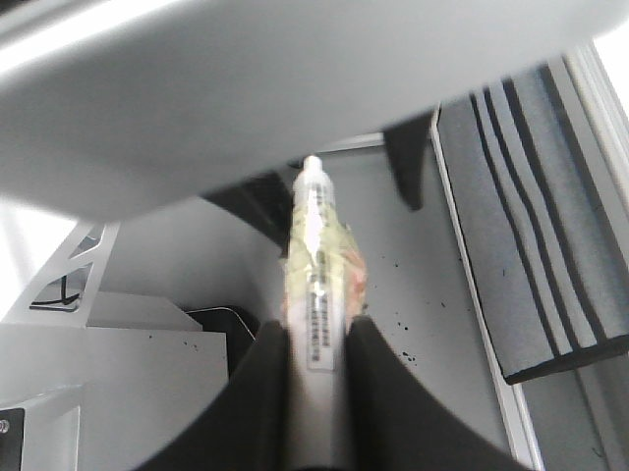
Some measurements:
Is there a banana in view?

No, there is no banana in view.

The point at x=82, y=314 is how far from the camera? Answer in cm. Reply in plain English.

52.9 centimetres or so.

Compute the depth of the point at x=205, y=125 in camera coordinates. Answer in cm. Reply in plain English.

It's roughly 4.6 centimetres from the lens.

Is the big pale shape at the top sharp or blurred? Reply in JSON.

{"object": "big pale shape at the top", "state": "blurred"}

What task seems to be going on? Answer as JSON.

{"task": "handling or positioning a slender, light-coloured object with a narrow tip"}

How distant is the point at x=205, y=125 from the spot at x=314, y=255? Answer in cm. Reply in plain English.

My estimate is 8.1 centimetres.

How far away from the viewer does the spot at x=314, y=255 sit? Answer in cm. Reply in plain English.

That's 12.5 centimetres.

